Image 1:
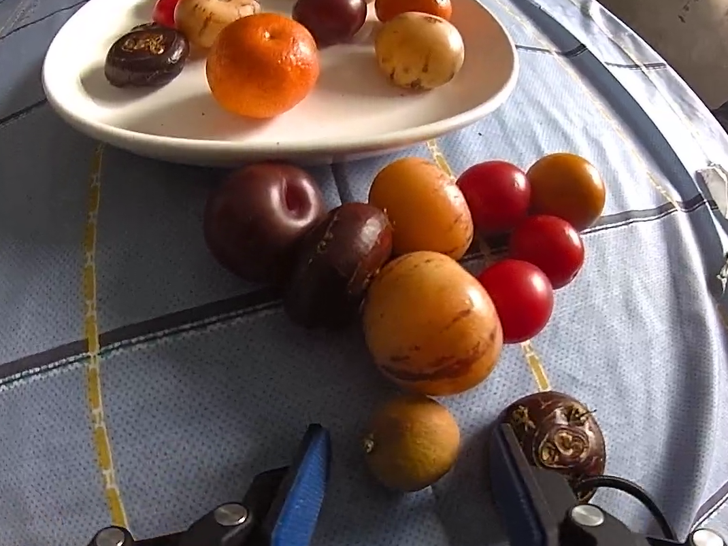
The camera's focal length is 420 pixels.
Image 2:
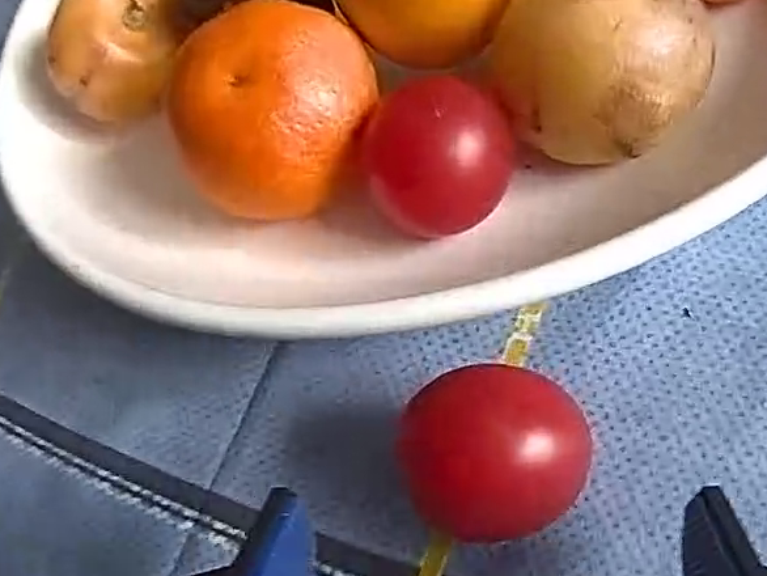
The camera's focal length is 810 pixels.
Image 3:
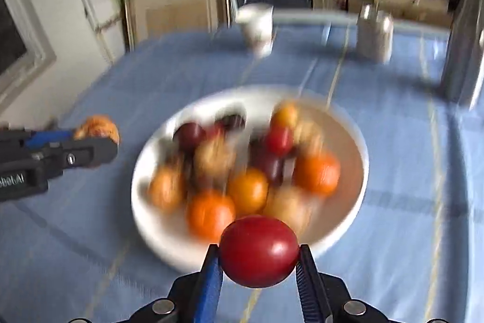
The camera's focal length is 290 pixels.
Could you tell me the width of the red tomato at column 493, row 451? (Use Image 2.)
33 mm
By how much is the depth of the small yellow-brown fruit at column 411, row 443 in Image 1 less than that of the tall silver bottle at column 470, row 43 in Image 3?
183 mm
